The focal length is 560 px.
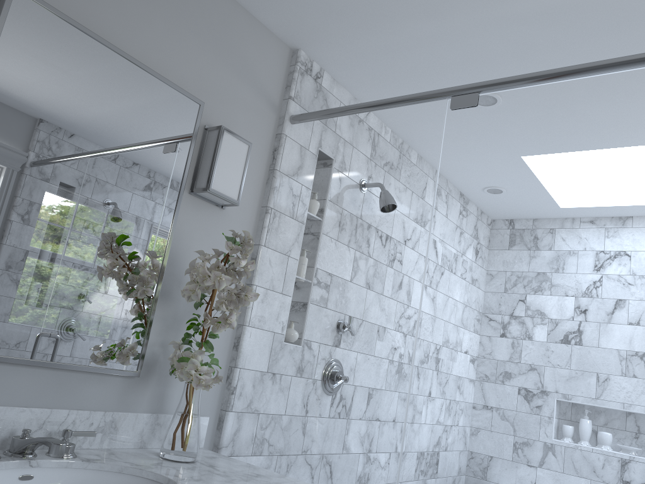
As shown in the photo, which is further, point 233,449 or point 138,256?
point 233,449

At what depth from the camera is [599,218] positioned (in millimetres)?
6215

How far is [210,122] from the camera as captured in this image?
207 cm

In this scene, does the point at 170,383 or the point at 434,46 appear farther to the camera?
the point at 434,46

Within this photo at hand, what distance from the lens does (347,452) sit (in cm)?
460

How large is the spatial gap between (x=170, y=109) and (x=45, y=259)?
0.66 m

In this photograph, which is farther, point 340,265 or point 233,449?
point 340,265

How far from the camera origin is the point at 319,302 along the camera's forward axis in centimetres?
538

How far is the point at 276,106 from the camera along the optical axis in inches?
93.2

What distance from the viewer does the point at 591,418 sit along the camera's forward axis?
5.14 m

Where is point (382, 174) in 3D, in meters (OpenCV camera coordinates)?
(0.68, -0.77, 6.35)

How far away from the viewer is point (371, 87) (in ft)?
8.71

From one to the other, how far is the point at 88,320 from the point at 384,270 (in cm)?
430

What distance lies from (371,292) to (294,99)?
3398mm

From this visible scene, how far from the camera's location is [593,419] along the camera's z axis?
202 inches

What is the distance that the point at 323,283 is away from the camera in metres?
5.51

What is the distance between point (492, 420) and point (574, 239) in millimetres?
2243

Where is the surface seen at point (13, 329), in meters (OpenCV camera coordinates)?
(-0.82, 0.23, 1.49)

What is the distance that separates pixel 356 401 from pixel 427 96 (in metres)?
3.46

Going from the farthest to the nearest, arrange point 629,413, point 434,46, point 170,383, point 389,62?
point 629,413
point 389,62
point 434,46
point 170,383

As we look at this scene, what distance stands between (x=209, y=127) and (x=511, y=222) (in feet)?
17.7

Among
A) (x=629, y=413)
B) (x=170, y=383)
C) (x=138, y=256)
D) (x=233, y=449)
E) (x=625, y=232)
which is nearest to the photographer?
(x=138, y=256)

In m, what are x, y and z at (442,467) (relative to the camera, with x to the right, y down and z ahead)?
(1.09, 2.05, 5.07)
